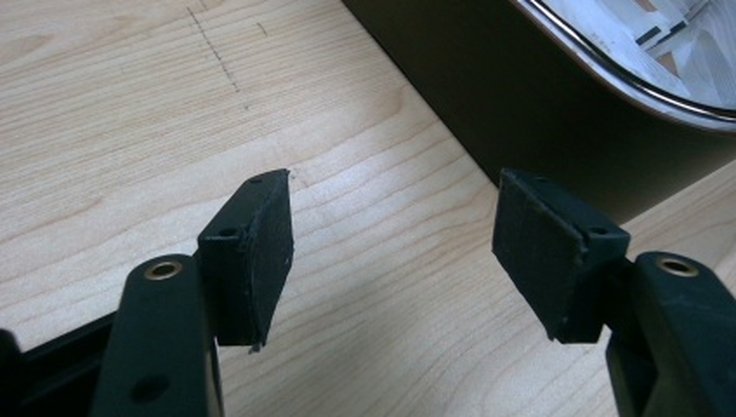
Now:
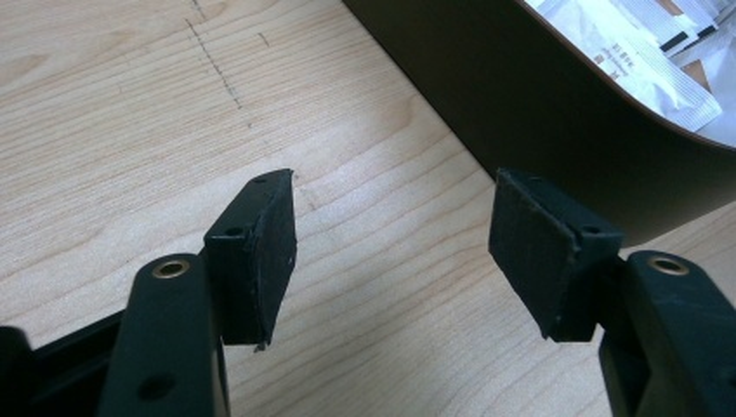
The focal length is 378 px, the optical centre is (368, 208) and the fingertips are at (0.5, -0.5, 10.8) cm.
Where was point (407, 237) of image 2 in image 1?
[395, 214]
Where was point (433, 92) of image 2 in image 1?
[423, 84]
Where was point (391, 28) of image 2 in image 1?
[384, 21]
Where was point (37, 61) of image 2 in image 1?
[41, 41]
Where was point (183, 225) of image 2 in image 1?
[180, 197]
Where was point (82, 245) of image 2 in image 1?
[81, 213]
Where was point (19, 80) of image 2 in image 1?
[24, 58]
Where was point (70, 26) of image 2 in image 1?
[74, 10]
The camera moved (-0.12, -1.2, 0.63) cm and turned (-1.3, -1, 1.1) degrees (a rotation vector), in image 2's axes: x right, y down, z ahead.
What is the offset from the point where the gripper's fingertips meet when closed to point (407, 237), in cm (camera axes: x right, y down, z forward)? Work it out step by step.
Match in image 1: (395, 214)
Lens distortion: small
Without the rotation = (395, 214) rotated by (1.3, 1, -1.1) degrees = (402, 205)
Parallax in y = 205 − 237 = -32 px
Pixels from centre = 205 − 208 = -3 px
Depth = (focal length × move down − pixels from centre × move ahead) / parallax = (378 × (-1.2) − (-3) × 0.63) / (-32) = (-453.6 − (-1.89)) / (-32) = -451.71 / (-32) = 14.1 cm
Right of the camera = (x − centre x) × depth / focal length = (407 − 368) × 14.1 / 378 = 1.5 cm
Down from the camera = (y − centre y) × depth / focal length = (237 − 208) × 14.1 / 378 = 1.1 cm
Offset = (right, down, depth) − fingertips = (1.5, 1.1, 14.1) − (0.5, -0.5, 10.8) = (1.0, 1.6, 3.3) cm
Between the fingers? no
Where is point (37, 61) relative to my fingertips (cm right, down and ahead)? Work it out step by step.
Match in image 1: (41, 41)
Lens distortion: small
Without the rotation = (41, 41) rotated by (1.3, 1, -1.1) degrees = (46, 39)
Parallax in y = 39 − 61 = -22 px
Pixels from centre = 39 − 208 = -169 px
Depth = (focal length × move down − pixels from centre × move ahead) / parallax = (378 × (-1.2) − (-169) × 0.63) / (-22) = (-453.6 − (-106.47)) / (-22) = -347.13 / (-22) = 15.8 cm
Right of the camera ≈ -14.0 cm
Down from the camera ≈ -6.2 cm
Offset = (right, down, depth) − fingertips = (-14.0, -6.2, 15.8) − (0.5, -0.5, 10.8) = (-14.5, -5.7, 5.0) cm
Between the fingers? no
